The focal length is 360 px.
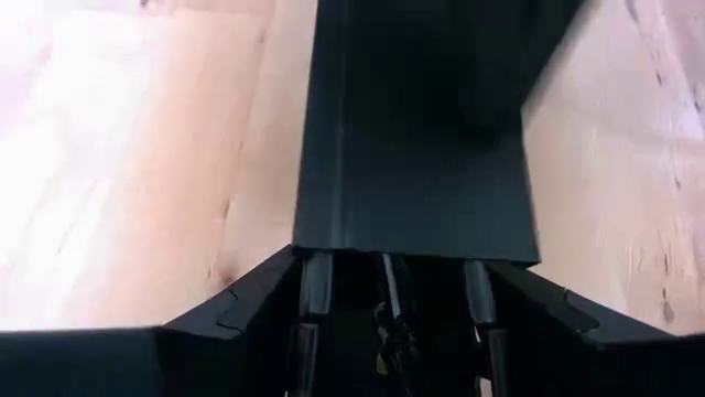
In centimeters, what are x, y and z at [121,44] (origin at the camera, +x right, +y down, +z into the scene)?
(-9.6, -6.4, 14.5)

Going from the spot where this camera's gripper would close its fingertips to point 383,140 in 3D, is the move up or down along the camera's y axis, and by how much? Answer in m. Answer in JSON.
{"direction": "up", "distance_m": 0.035}

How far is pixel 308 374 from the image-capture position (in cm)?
7.9

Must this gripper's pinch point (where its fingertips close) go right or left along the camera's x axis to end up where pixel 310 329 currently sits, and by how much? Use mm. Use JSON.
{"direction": "left", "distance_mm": 20}

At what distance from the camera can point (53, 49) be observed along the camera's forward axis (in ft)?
0.470

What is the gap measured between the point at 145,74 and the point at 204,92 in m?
0.026

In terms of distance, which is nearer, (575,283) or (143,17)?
(575,283)

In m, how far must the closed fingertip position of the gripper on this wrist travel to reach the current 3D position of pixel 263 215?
0.044

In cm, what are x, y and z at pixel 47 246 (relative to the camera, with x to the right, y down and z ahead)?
(-9.9, 1.4, 11.3)

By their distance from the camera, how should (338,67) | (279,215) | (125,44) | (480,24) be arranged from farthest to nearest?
(125,44)
(279,215)
(338,67)
(480,24)

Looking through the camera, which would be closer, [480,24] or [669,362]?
[669,362]

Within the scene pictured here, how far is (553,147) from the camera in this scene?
0.133 metres

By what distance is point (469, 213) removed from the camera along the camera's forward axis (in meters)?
0.090

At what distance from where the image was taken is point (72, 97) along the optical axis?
13.5 centimetres

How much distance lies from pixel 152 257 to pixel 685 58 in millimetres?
225

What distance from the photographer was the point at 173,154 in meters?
0.127

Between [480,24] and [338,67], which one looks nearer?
[480,24]

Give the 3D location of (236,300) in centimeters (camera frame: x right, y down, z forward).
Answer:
(-2.3, 1.9, 6.9)

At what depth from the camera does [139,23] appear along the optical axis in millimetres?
149

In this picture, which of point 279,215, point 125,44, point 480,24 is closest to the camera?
point 480,24

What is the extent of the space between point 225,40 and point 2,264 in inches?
4.32

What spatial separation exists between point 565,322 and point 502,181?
4.1cm

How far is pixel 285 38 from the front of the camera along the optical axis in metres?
0.149

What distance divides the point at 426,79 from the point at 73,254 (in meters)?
0.121

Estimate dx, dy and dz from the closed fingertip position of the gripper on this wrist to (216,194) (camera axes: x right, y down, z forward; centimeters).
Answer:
(-5.7, -2.1, 1.2)

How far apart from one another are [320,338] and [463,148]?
2.33 inches

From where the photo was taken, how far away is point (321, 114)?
3.68 inches
